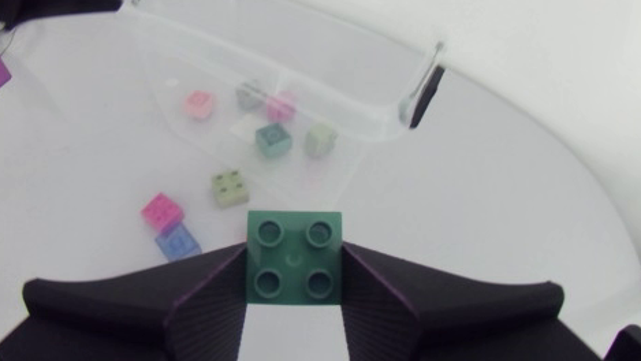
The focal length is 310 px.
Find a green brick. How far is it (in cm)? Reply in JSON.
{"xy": [293, 238], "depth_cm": 9.9}
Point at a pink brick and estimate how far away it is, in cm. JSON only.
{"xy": [163, 212], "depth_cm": 28.1}
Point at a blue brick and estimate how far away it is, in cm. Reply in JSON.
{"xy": [178, 244], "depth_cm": 26.2}
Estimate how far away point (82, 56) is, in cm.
46.7
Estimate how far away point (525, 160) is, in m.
0.413
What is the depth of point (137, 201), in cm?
30.5
